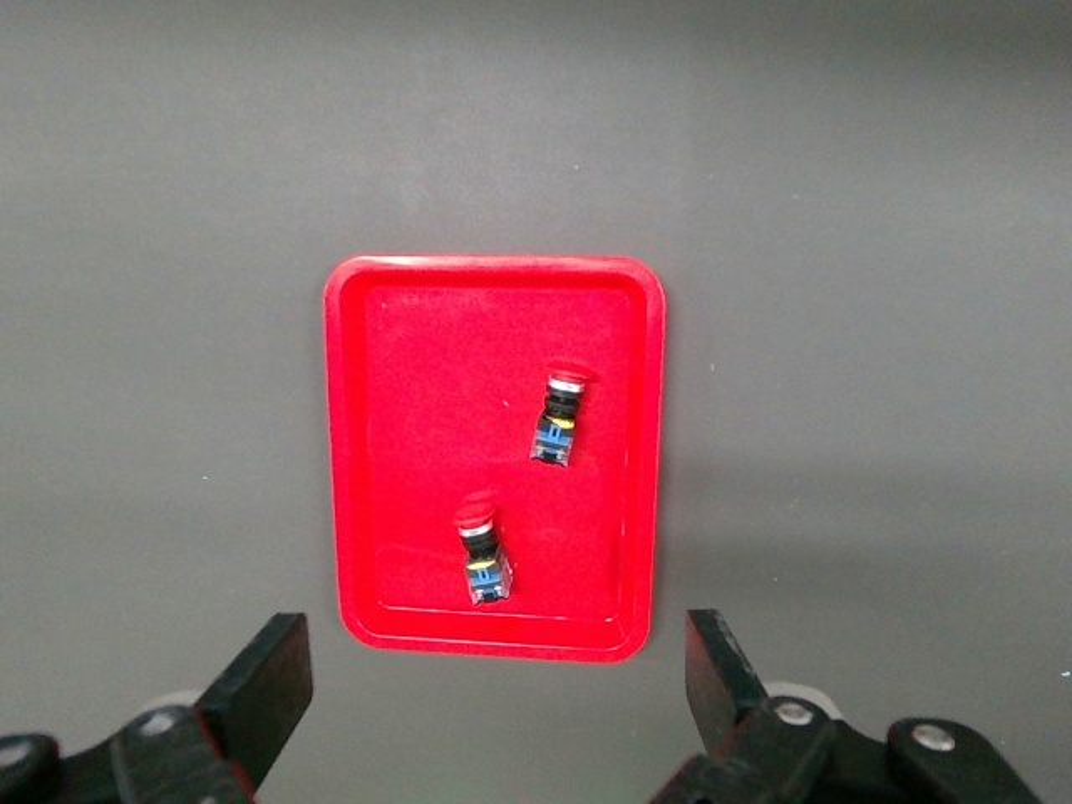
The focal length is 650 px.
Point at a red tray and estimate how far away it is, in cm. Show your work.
Position in the image: (444, 344)
Opposite edges: (494, 257), (494, 654)
Span in the image = 654 - 257 = 397 px
True span ≈ 33.1 cm
Depth = focal length * true span / span in the image = 650 * 33.1 / 397 = 54.2 cm
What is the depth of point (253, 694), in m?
0.12
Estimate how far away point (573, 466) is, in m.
0.55
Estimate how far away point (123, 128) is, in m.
0.53
